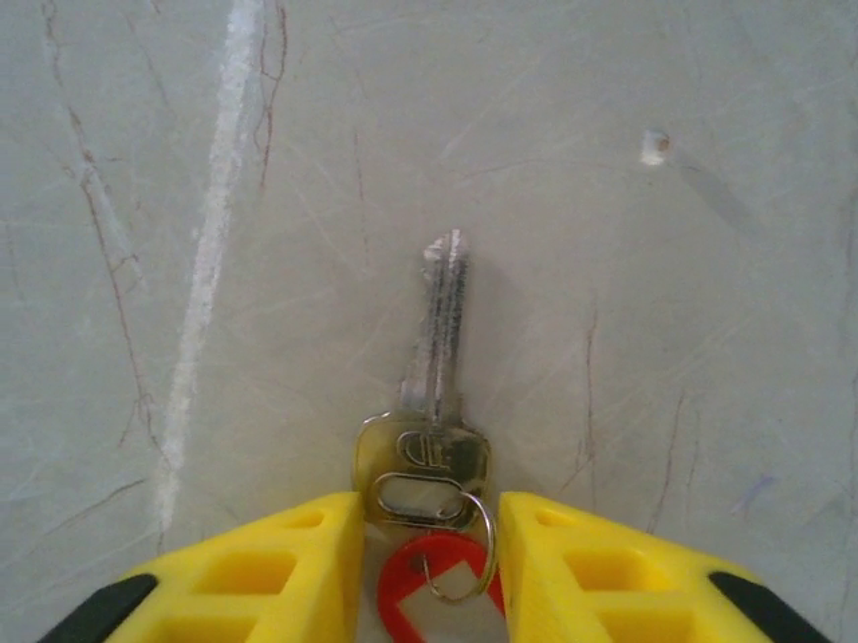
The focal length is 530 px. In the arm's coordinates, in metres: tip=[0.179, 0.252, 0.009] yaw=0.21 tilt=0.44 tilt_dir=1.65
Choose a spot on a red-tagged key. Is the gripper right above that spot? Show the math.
Red-tagged key: pixel (436, 363)
Where the gripper would land: (430, 519)
Offset right in the picture ≈ 0.001 m
Offset up in the picture ≈ 0.028 m
Picture right, in the arm's axes = (cos(yaw), sin(yaw)) = (cos(0.21), sin(0.21)) = (0.978, 0.208)
Picture up, in the arm's axes = (-sin(yaw), cos(yaw)) = (-0.208, 0.978)
Move = offset right × picture right + offset up × picture up = 0.001 × (0.978, 0.208) + 0.028 × (-0.208, 0.978) = (-0.005, 0.028) m
Target = tip + move = (0.179, 0.252) + (-0.005, 0.028) = (0.174, 0.280) m
Distance to move = √((-0.005)² + 0.028²) = 0.028 m
Lined up (within 0.02 m)? 0.028 ≥ 0.02, so no
